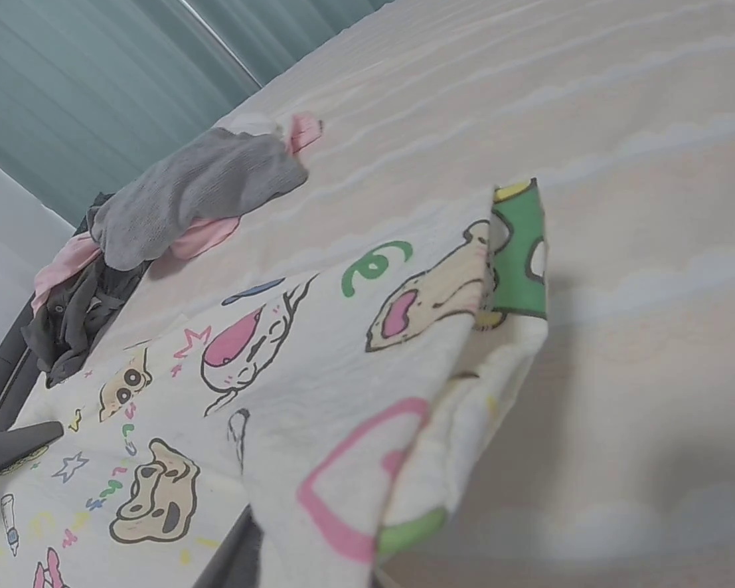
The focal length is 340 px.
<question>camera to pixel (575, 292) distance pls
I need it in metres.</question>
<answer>~0.12 metres.</answer>
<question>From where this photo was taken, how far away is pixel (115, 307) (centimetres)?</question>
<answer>~43 centimetres.</answer>
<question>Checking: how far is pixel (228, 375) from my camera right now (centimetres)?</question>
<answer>~11 centimetres.</answer>
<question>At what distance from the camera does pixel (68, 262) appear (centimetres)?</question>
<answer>~39 centimetres.</answer>
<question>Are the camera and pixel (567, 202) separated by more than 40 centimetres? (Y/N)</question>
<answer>N.</answer>
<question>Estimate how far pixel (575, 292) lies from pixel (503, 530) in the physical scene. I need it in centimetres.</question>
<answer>~8 centimetres.</answer>
